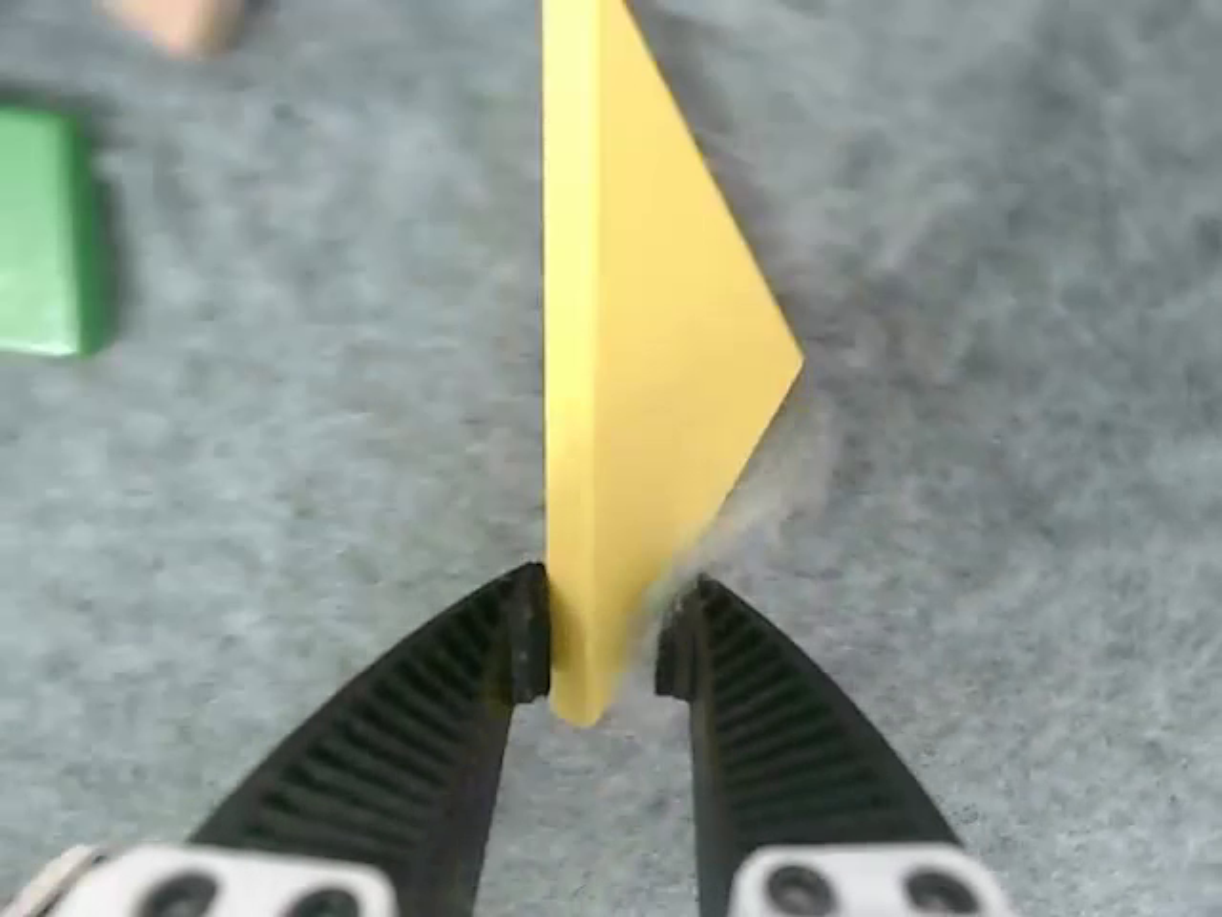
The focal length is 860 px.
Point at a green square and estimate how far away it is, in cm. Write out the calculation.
Location: (41, 230)
Endpoints: (59, 111), (59, 356)
Apparent size = 356 - 111 = 245 px
Physical size: about 3.7 cm
Distance = focal length * physical size / apparent size = 860 * 3.7 / 245 = 13.0 cm
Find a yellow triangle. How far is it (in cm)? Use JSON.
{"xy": [640, 342], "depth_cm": 12.0}
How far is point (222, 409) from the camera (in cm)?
14.9
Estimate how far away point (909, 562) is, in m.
0.165
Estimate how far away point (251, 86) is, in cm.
13.1
